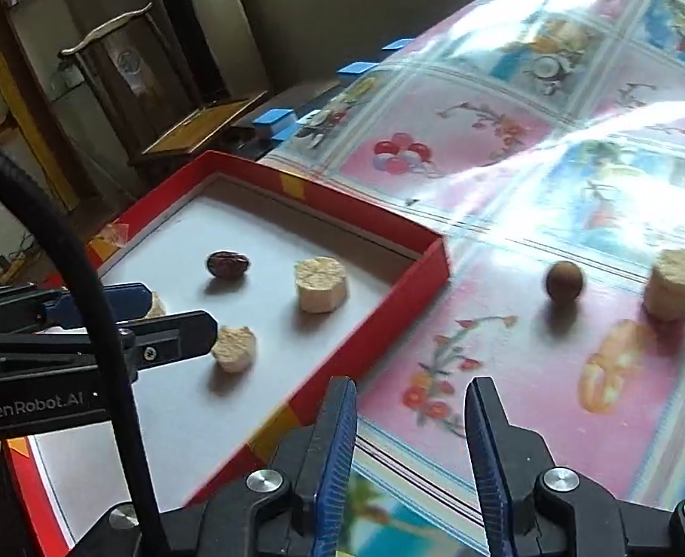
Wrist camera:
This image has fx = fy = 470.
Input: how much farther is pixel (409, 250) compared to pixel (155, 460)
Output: about 45 millimeters
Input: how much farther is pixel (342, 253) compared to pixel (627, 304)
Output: about 89 millimeters
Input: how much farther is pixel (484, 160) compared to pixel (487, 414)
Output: about 229 millimeters
